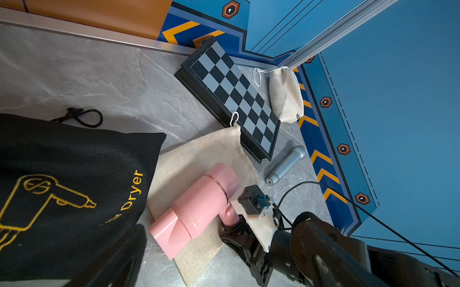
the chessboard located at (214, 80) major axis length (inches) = 12.4
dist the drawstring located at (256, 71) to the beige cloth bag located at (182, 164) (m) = 0.441
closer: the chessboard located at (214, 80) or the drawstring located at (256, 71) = chessboard
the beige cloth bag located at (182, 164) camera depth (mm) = 322
